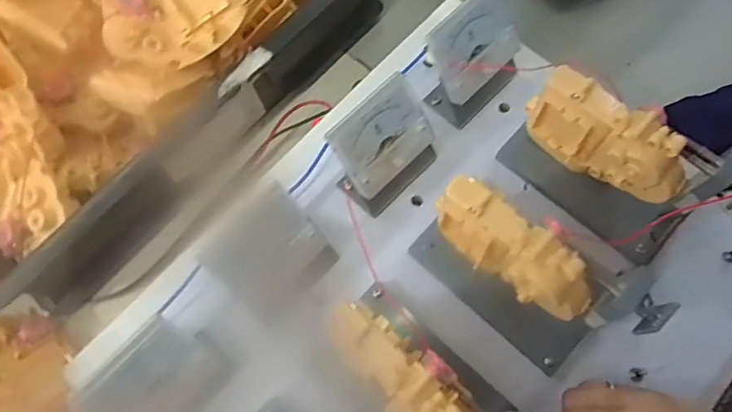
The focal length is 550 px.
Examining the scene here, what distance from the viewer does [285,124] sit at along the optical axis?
0.478 m

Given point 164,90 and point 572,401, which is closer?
point 572,401

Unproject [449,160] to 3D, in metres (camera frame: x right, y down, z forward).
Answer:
(0.061, -0.034, 0.403)

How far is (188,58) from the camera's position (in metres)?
0.399

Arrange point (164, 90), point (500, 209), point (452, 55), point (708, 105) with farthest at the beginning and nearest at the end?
point (708, 105), point (164, 90), point (452, 55), point (500, 209)

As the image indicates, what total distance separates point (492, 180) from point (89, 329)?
0.332 metres

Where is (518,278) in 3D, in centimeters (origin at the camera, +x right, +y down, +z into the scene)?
(8.4, 3.9, 30.1)

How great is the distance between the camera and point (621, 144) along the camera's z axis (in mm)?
319

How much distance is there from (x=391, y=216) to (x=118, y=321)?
19.8 centimetres

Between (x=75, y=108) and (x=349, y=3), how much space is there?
0.252m

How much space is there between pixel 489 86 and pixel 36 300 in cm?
38.6

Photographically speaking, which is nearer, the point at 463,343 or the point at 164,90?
the point at 463,343

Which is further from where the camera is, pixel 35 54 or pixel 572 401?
pixel 35 54

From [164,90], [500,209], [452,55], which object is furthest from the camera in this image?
[164,90]

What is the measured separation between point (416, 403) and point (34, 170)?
0.322 meters

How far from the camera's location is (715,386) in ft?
1.125

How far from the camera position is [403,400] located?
0.900 feet

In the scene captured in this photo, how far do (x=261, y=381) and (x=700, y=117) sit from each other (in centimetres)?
40.1

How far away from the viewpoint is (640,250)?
1.176ft

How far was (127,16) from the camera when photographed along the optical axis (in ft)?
1.266

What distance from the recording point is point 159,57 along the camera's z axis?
0.396 metres

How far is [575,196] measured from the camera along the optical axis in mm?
379

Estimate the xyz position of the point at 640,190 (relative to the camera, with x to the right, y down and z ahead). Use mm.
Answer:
(168, -9, 335)
